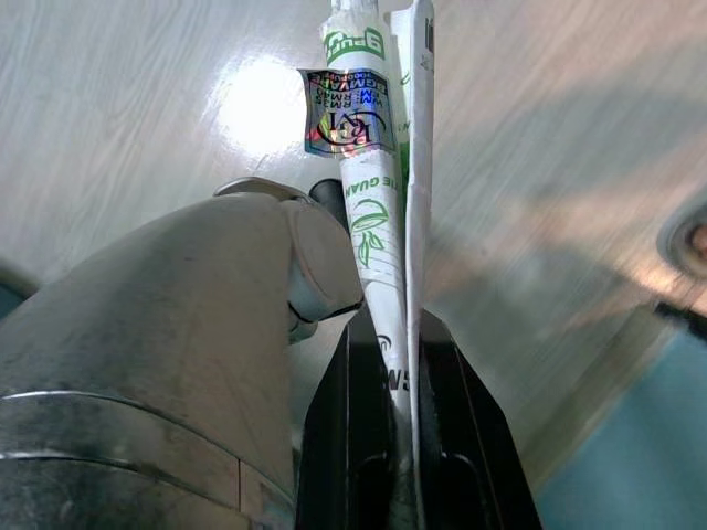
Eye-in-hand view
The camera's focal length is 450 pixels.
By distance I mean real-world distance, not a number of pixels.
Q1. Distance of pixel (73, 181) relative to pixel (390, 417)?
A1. 75.5 cm.

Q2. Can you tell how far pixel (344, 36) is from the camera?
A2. 12.5 cm.

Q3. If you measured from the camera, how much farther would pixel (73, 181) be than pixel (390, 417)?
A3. 60.5 cm.

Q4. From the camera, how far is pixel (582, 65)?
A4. 57.7 cm.

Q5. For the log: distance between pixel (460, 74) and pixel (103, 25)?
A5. 50.1 cm.

